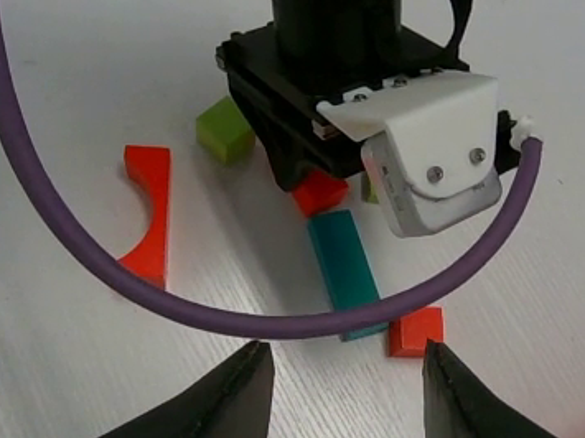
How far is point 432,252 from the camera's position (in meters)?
0.40

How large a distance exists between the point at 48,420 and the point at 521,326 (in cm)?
27.3

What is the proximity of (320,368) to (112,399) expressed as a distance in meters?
0.11

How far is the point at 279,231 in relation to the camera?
0.39m

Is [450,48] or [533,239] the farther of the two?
[533,239]

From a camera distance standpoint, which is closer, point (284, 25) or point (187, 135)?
point (284, 25)

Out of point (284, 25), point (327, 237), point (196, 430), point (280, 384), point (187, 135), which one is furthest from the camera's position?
point (187, 135)

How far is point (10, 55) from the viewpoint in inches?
16.16

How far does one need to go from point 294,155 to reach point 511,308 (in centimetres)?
16.9

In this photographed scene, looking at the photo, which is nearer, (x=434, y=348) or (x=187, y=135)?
(x=434, y=348)

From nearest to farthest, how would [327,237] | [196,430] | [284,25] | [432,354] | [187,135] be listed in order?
1. [196,430]
2. [432,354]
3. [284,25]
4. [327,237]
5. [187,135]

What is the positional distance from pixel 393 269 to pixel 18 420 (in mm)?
218

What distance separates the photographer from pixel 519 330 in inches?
15.15

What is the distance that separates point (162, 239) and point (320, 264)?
91mm

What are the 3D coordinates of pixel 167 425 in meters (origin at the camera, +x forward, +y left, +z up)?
(0.094, 0.018, -0.030)

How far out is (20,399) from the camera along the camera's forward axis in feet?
1.10

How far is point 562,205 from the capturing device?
1.390 ft

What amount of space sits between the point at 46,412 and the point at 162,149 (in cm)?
15.1

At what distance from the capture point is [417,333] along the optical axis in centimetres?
34.9

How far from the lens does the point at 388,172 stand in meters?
0.24

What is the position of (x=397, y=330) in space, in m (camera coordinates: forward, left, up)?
(0.353, -0.059, -0.062)

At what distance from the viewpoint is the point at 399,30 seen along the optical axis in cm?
29.0

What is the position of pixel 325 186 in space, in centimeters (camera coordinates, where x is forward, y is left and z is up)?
(38.3, -2.0, 1.8)
